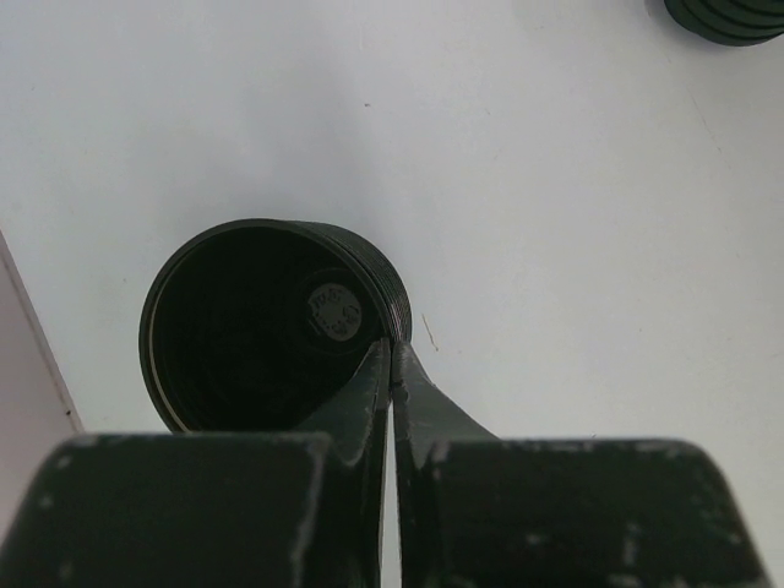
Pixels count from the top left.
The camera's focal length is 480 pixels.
[request] side-to-side offset of the lidless black cup at x=265, y=312 from fingertips
(A) 0.061 meters to the left (B) 0.061 meters to the right
[reply] A
[request] Distance the end effector must still advance to draw even with the lidless black cup at x=265, y=312?
(A) 0.029 meters (B) 0.015 meters (C) 0.059 meters
[reply] C
